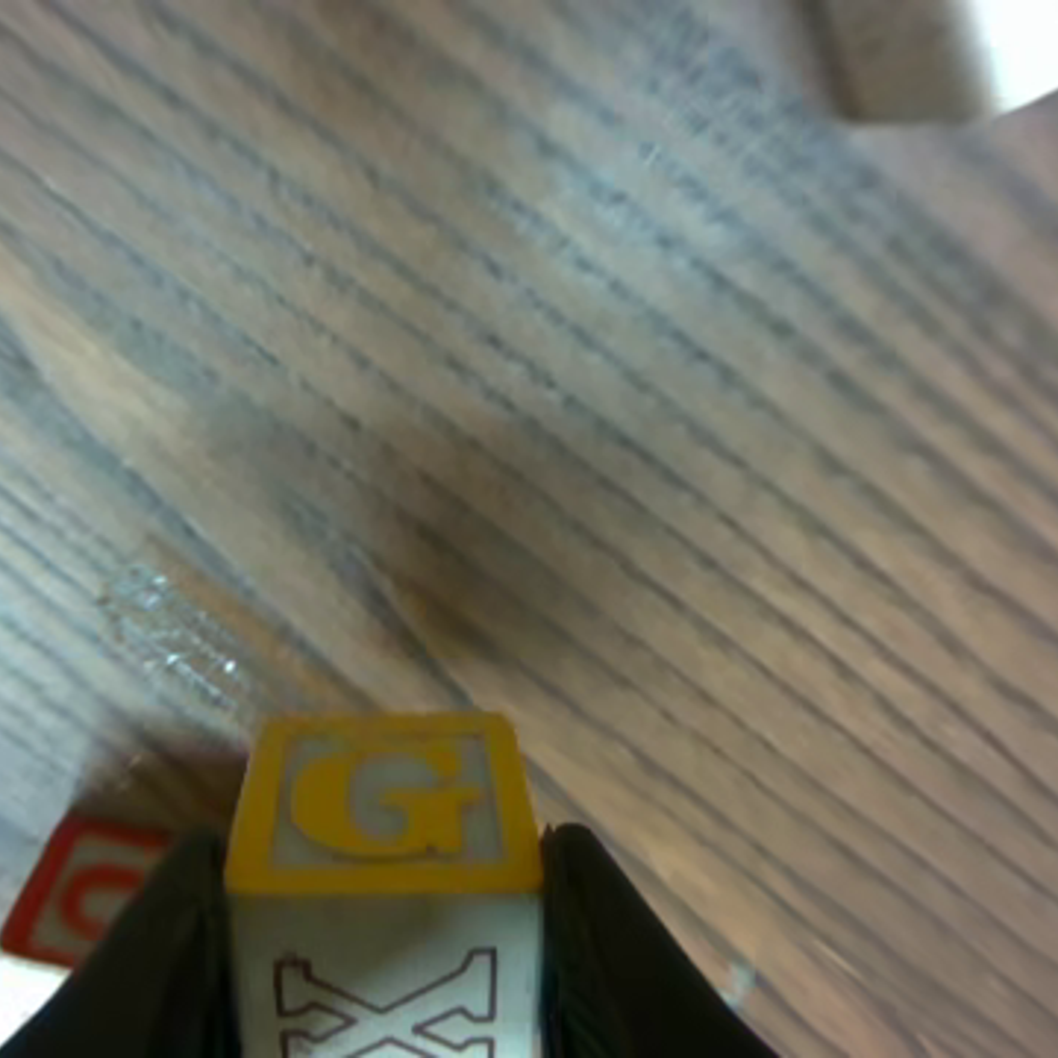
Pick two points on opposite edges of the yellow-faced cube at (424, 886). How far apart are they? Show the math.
Physical size: about 2.7 cm
Edge pixels: (227, 886), (539, 886)
Size in the image = 539 - 227 = 312 px
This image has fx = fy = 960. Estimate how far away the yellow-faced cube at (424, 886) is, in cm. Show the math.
Depth = focal length * physical size / size in the image = 960 * 2.7 / 312 = 8.3 cm
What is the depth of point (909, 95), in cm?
10.4
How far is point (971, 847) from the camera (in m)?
0.160
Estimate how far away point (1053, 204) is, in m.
0.123
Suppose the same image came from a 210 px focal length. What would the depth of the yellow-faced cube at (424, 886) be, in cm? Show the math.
Depth = focal length * physical size / size in the image = 210 * 2.7 / 312 = 1.8 cm
